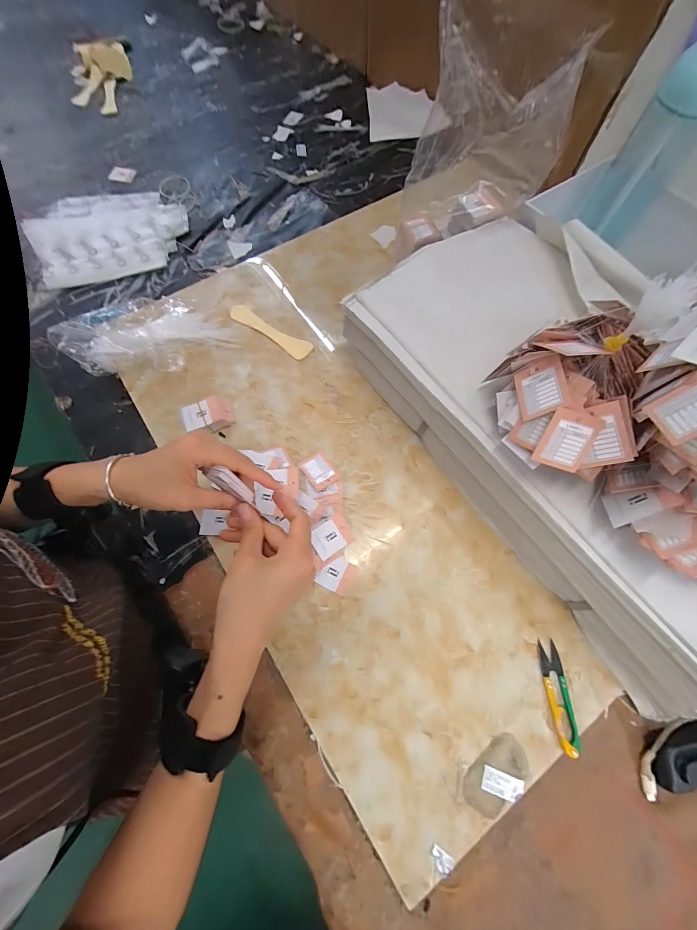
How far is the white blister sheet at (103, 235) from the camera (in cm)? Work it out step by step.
Endpoints: (22, 252), (189, 224)
Physical span ≈ 31.2 cm
Span in the image = sqrt((189 - 22)^2 + (252 - 224)^2) = 169 px
Focal length ≈ 330 px
Distance = focal length * physical span / span in the image = 330 * 31.2 / 169 = 60.9 cm
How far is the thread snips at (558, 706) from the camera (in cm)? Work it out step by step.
Endpoints: (540, 640), (568, 757)
Physical span ≈ 13.0 cm
Span in the image = sqrt((568 - 540)^2 + (757 - 640)^2) = 120 px
Distance = focal length * physical span / span in the image = 330 * 13.0 / 120 = 35.8 cm
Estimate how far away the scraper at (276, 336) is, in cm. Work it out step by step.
Endpoints: (230, 309), (309, 354)
Physical span ≈ 14.6 cm
Span in the image = sqrt((309 - 230)^2 + (354 - 309)^2) = 91 px
Distance = focal length * physical span / span in the image = 330 * 14.6 / 91 = 52.9 cm
